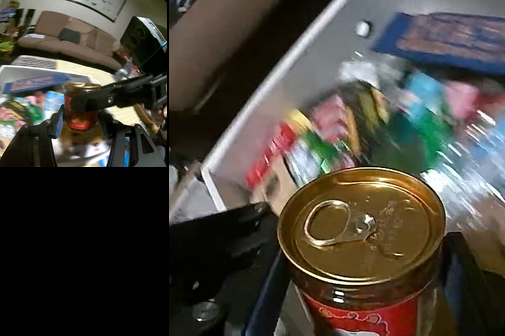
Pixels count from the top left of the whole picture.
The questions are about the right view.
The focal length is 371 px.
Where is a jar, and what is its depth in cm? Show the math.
Location: (366, 258)
Edges: (281, 251), (441, 266)
Span in the image = √((441 - 281)² + (266 - 251)²) = 161 px
Physical span ≈ 4.6 cm
Depth = focal length × physical span / span in the image = 371 × 4.6 / 161 = 10.6 cm
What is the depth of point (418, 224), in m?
0.10
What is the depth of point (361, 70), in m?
0.38
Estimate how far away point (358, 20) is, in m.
0.38
